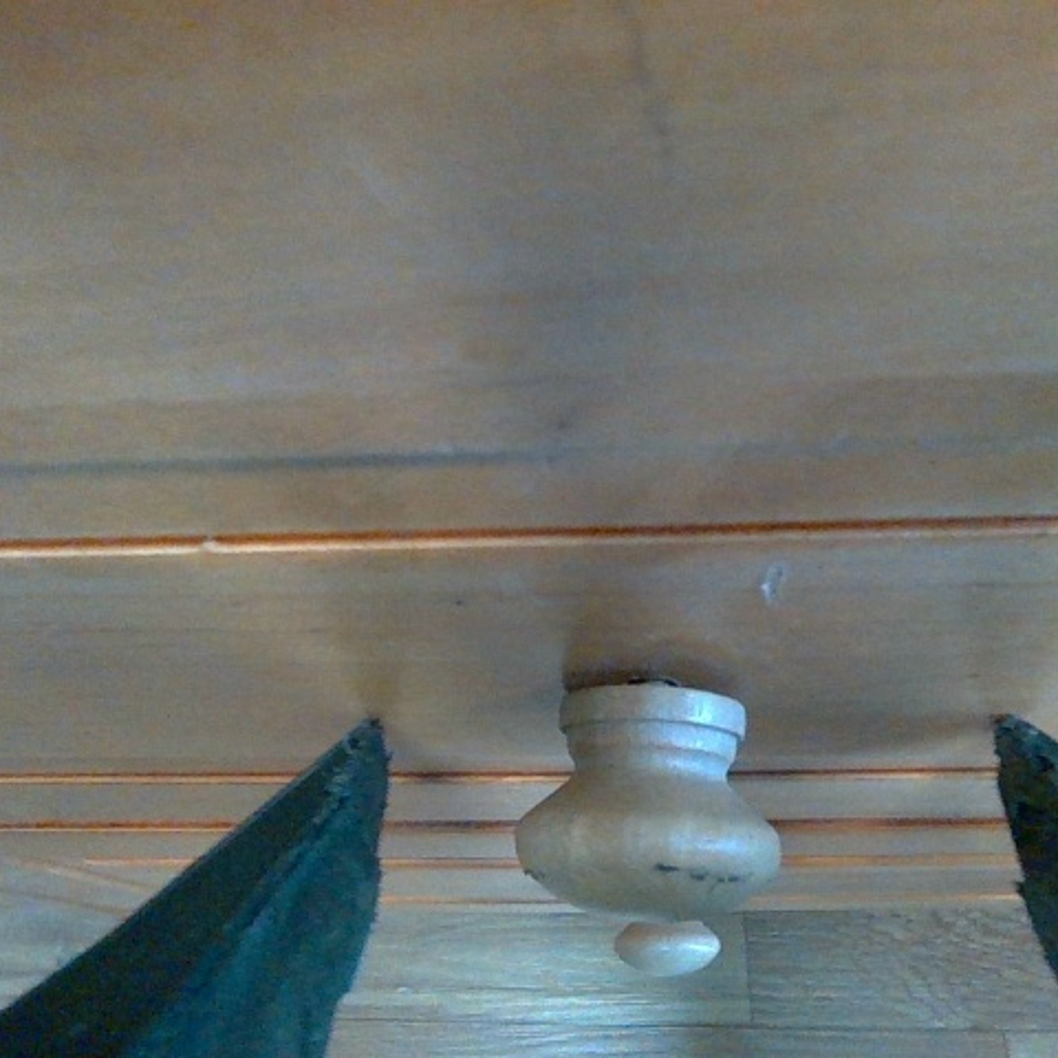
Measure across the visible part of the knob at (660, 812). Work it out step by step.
Physical size ≈ 2.2 cm
Edges: (624, 913), (705, 691)
Size in pixels = √((705 - 624)² + (913 - 691)²) = 236 px
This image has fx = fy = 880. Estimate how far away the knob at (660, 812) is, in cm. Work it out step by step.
Depth = focal length × physical size / size in pixels = 880 × 2.2 / 236 = 8.2 cm
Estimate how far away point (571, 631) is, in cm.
7.9
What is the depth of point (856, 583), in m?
0.070
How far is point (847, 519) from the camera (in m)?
0.062
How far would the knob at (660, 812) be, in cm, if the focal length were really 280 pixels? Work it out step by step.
Depth = focal length × physical size / size in pixels = 280 × 2.2 / 236 = 2.6 cm
